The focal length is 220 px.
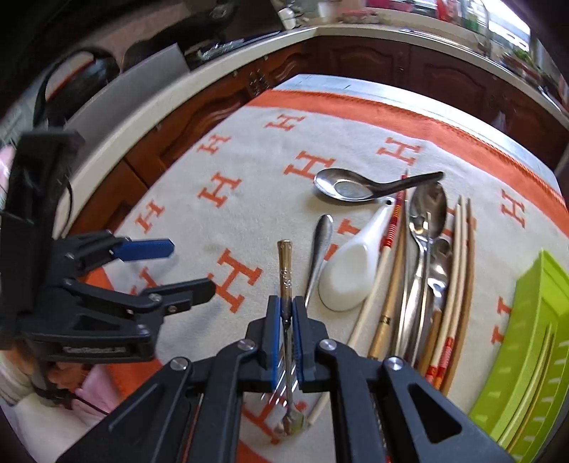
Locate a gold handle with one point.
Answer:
(285, 271)

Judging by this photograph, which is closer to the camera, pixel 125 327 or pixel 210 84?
pixel 125 327

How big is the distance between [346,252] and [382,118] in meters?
0.237

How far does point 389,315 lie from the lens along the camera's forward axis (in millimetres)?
140

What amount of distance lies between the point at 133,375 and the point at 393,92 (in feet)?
1.934

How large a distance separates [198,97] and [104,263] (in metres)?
0.402

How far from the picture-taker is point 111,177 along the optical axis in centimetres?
28.4

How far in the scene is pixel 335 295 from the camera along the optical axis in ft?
0.509

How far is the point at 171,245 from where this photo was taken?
0.187 metres

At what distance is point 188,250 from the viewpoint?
0.698ft

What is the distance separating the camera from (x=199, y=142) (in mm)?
322

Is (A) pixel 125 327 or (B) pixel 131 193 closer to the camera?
(A) pixel 125 327

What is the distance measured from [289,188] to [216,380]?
0.646 ft

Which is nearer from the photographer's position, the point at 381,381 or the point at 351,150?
the point at 381,381

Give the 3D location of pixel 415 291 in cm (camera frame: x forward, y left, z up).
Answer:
(14.4, -10.1, -3.5)

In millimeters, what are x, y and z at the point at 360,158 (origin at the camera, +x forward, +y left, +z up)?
(226, -87, 100)

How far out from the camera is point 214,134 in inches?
12.70

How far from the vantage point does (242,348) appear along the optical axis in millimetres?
76
